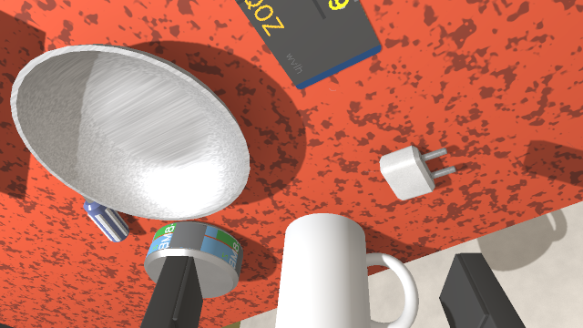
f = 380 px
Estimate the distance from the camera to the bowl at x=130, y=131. 10.3 in.
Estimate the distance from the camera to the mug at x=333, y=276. 10.8 in.
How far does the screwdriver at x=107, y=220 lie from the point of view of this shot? 12.6 in.
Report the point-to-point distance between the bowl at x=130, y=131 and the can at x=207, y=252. 4.6 in.
